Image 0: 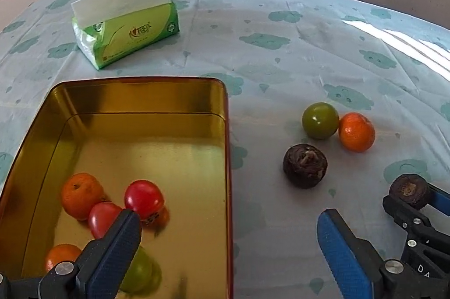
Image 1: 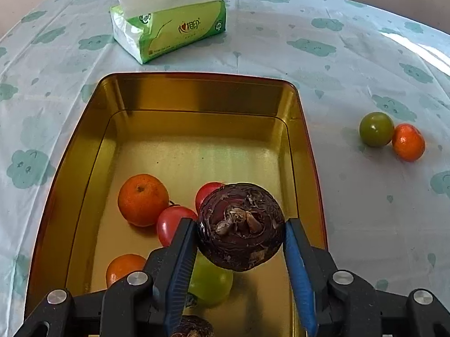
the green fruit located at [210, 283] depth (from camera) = 15.1 centimeters
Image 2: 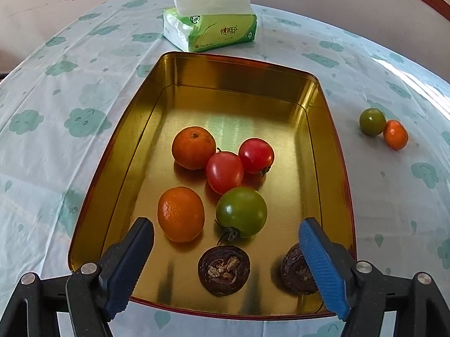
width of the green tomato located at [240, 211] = 3.7 centimeters
